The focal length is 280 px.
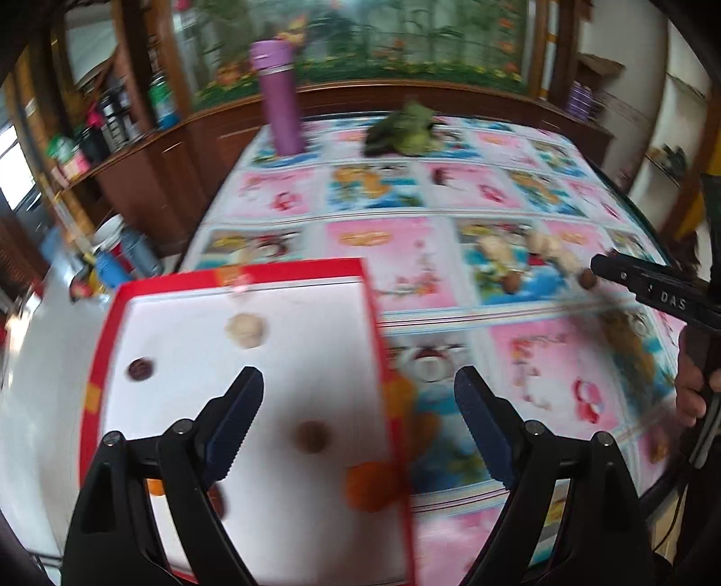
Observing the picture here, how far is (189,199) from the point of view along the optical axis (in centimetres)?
121.5

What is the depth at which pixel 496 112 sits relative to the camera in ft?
3.40

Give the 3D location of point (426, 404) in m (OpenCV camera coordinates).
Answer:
(0.050, 0.078, 0.188)

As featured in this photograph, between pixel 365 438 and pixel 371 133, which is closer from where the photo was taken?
pixel 365 438

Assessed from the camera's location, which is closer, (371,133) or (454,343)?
(454,343)

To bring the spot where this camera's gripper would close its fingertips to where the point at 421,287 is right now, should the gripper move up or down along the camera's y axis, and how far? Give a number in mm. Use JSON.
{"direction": "up", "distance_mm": 44}

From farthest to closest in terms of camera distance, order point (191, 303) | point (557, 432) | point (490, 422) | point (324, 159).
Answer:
1. point (324, 159)
2. point (191, 303)
3. point (557, 432)
4. point (490, 422)

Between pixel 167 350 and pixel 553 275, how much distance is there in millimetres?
401

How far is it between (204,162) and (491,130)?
130.7 centimetres

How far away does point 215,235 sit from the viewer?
300 mm

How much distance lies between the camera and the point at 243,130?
104.8 centimetres

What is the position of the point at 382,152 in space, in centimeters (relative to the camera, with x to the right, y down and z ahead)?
(4.1, -24.0, 41.6)

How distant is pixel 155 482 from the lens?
0.12 metres

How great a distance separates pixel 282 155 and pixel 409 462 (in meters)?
0.49

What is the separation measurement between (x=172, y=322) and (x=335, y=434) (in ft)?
0.59

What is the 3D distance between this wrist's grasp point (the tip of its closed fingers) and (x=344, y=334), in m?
0.09

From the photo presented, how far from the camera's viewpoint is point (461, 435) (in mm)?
171

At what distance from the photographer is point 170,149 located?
0.96 m

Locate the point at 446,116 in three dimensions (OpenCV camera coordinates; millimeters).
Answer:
(201, -407, 507)

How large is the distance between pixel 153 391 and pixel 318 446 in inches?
5.86

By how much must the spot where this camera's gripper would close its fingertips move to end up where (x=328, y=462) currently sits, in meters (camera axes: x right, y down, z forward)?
(-0.019, 0.075, 0.030)

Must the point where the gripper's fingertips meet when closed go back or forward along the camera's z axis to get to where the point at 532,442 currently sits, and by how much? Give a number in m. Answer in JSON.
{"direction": "back", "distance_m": 0.071}

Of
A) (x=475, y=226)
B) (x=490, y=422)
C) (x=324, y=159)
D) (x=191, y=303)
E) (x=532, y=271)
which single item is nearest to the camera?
(x=490, y=422)

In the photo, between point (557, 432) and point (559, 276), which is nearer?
point (557, 432)

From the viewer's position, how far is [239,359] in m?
0.20

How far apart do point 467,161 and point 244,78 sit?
1134 mm

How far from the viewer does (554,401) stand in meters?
0.17
